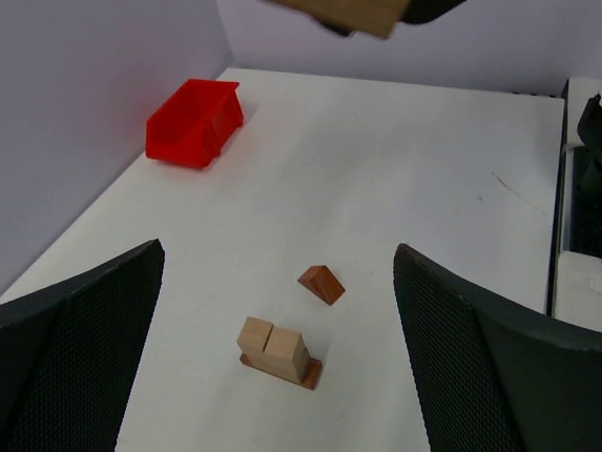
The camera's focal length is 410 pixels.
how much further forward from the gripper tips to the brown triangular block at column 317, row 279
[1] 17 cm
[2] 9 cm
[1]

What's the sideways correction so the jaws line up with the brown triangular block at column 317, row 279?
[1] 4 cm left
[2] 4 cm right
[2]

